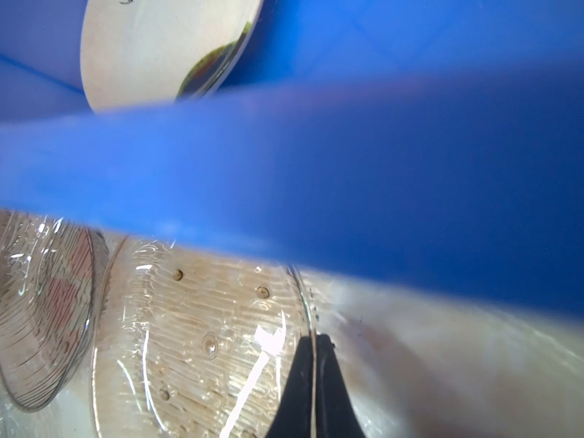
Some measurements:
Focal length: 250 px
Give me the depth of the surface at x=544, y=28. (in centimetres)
7.6
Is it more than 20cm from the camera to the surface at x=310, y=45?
no
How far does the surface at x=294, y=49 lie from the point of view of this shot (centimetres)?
12.2
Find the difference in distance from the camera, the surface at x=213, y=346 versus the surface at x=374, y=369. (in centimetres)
4.0
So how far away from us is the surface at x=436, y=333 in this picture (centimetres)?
9.4
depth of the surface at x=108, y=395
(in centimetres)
17.3
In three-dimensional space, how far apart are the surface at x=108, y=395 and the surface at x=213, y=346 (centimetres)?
8.8
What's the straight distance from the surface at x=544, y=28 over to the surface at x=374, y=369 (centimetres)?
13.7
